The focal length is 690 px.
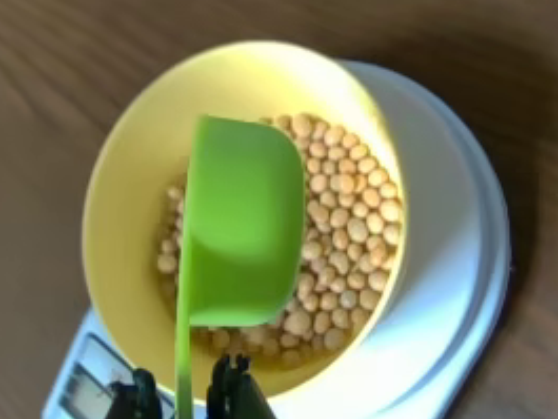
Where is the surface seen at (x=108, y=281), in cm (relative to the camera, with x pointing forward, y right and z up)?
(24.6, -6.3, -2.6)

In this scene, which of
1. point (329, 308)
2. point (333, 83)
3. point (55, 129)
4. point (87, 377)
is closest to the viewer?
point (333, 83)

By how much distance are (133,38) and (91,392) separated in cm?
18.9

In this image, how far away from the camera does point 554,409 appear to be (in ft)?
0.824

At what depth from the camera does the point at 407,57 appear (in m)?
0.298

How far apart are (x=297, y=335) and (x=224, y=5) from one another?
0.183 meters

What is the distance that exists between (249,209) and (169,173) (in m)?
0.154

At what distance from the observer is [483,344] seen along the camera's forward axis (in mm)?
247

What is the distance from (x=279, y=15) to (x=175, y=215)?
119 mm

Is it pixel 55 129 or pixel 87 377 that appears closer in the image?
pixel 87 377

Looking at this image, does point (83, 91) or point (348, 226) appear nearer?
point (348, 226)

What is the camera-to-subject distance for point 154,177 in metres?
0.266

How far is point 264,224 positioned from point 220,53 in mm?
130

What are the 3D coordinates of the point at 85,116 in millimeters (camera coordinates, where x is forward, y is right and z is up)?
(372, -109, 52)

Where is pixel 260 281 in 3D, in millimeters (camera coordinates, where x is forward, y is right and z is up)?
(120, -4, -12)

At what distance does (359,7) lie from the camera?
312 mm

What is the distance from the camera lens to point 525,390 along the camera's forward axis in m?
0.256

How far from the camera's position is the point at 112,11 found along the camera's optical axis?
37.8 centimetres

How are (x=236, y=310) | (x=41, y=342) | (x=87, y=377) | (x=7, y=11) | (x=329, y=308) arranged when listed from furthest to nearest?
(x=7, y=11) → (x=41, y=342) → (x=87, y=377) → (x=329, y=308) → (x=236, y=310)

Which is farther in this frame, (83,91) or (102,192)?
(83,91)

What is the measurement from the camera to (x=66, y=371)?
319 mm

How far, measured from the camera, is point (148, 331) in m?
0.241

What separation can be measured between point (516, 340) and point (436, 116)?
0.085 meters
